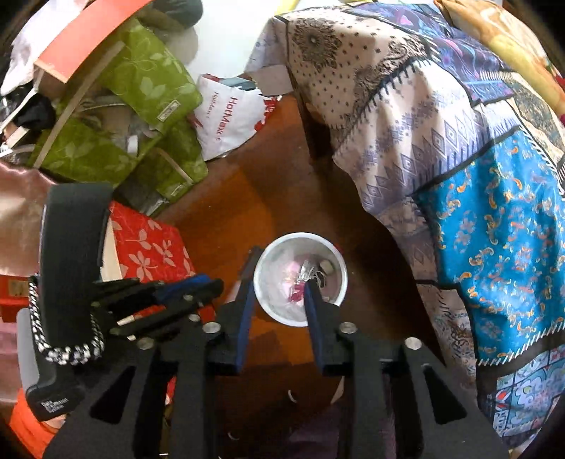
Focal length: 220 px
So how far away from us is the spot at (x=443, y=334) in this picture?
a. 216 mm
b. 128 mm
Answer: a
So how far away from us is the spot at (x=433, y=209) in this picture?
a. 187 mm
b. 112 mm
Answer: a
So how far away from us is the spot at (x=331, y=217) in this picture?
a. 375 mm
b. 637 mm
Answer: b
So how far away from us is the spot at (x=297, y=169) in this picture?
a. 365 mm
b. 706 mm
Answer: b
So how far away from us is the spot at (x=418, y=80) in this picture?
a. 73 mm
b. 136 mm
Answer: b
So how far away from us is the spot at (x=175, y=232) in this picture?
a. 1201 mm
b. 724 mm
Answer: b
